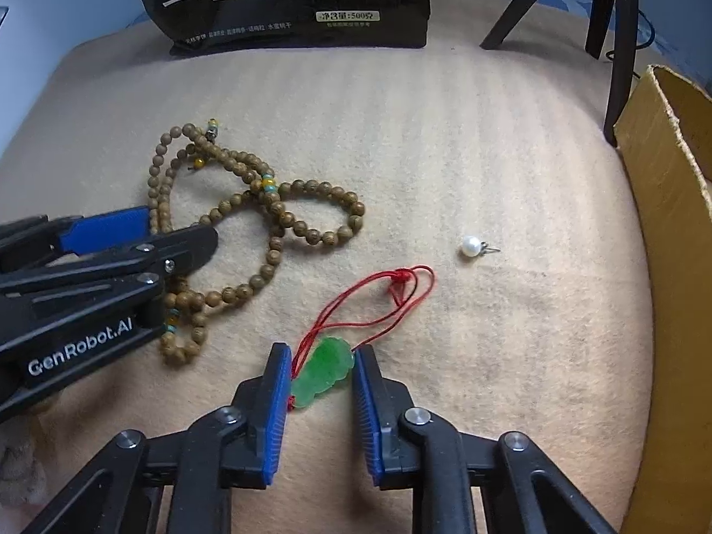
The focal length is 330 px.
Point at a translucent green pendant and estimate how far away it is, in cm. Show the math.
Pixel: (330, 362)
Endpoints: (305, 363), (334, 383)
Span in the image = sqrt((334 - 305)**2 + (383 - 363)**2) = 35 px
Real span ~ 1.3 cm
Depth = focal length * real span / span in the image = 330 * 1.3 / 35 = 12.3 cm
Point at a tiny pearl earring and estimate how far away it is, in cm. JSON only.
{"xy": [473, 248], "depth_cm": 12.7}
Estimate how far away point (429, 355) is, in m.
0.12
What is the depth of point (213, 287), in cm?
14.5
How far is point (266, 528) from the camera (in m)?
0.10
